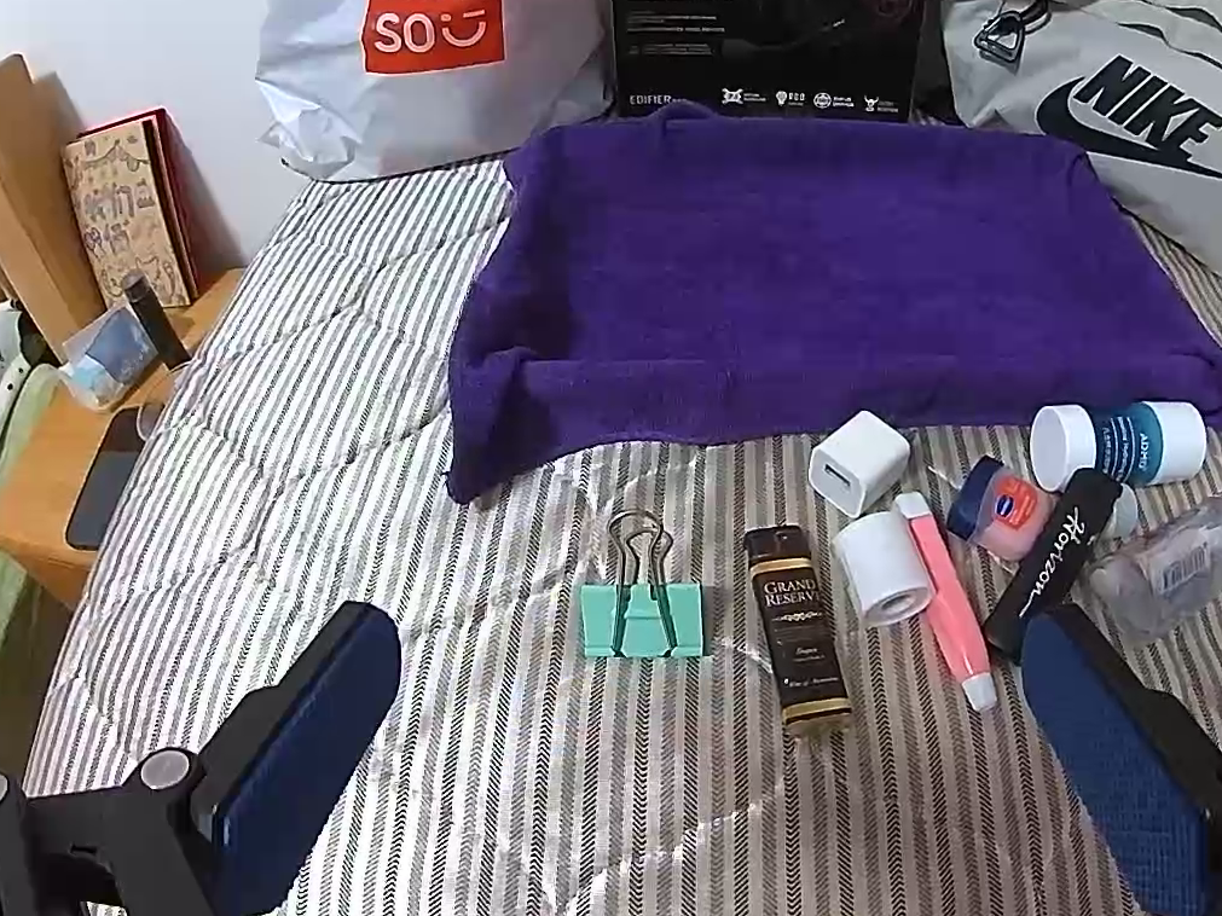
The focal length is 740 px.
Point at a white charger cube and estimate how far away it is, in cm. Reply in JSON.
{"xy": [858, 463], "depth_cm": 26.8}
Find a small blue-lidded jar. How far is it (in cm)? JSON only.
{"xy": [997, 508], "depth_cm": 26.0}
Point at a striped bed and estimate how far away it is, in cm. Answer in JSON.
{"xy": [604, 888], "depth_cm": 18.7}
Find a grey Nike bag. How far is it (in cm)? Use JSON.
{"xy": [1209, 100], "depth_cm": 33.8}
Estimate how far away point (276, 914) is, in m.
0.167
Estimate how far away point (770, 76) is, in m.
0.469
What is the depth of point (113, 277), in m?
0.613
